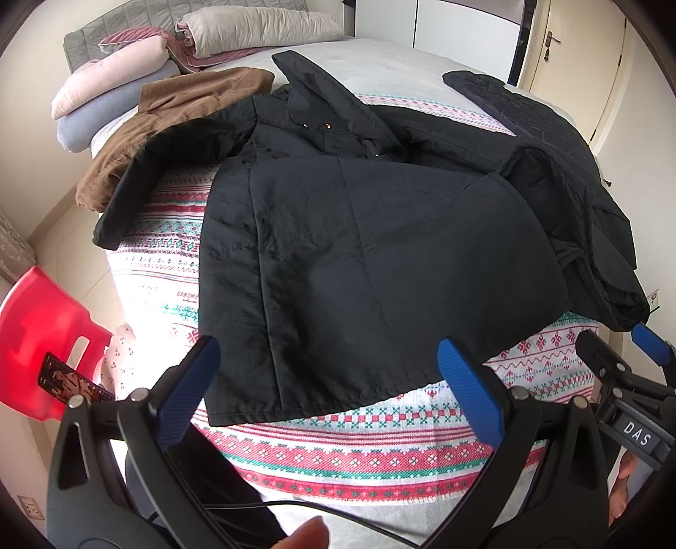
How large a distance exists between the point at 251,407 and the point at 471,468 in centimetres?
19.7

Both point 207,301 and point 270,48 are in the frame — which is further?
point 270,48

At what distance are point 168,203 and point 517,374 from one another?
20.25 inches

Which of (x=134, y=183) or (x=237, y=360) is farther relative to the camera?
(x=134, y=183)

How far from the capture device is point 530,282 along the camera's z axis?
161mm

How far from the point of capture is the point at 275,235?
29.1 centimetres

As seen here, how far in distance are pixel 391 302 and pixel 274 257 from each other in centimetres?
13.3

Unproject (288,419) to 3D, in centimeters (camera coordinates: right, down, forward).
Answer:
(-3.1, 11.6, 17.6)

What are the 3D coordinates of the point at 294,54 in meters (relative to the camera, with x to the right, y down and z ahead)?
(-0.050, -0.315, 0.284)

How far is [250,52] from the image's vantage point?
0.94 metres

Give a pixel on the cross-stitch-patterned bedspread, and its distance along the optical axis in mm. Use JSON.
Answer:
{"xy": [359, 448], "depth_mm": 174}

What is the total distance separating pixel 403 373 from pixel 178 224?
334 mm

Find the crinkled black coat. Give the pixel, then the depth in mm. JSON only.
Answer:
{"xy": [359, 237], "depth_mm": 273}

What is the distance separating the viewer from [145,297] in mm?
273

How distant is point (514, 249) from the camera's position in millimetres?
172

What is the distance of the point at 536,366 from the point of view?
0.662 ft

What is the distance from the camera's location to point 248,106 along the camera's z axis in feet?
1.43

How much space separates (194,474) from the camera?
154mm

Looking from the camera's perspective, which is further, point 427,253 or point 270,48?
point 270,48
